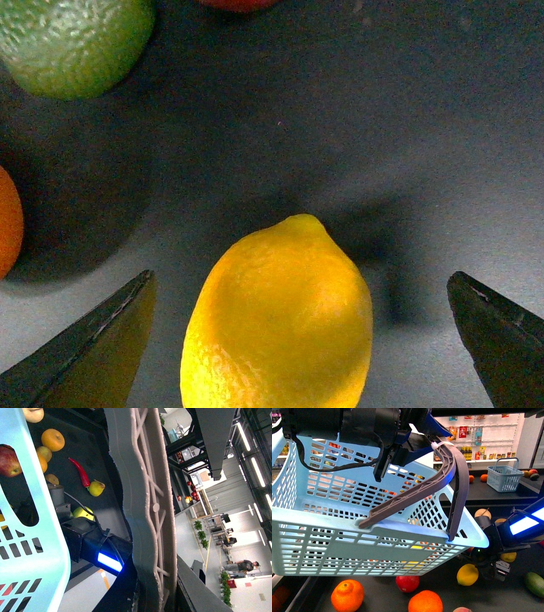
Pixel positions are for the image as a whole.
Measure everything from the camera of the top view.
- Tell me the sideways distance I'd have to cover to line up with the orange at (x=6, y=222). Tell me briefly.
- 13.9 centimetres left or so.
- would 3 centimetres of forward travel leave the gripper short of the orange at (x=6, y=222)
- yep
